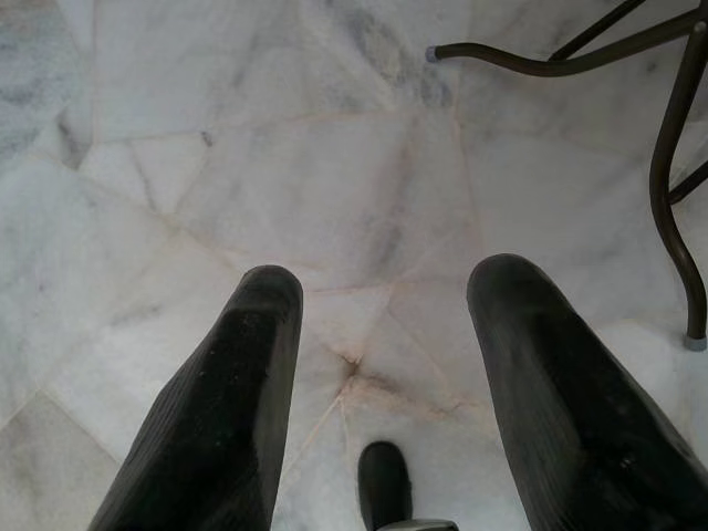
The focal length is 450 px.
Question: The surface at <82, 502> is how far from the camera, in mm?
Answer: 623 mm or so.

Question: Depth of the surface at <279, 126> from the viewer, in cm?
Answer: 76.2 cm.

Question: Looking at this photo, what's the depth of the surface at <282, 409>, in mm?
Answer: The camera is 75 mm from the surface at <282, 409>.

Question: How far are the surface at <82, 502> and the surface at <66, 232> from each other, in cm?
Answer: Around 40.8 cm.

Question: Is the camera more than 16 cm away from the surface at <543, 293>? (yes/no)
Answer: no

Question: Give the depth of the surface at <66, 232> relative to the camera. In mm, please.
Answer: I'd estimate 727 mm.

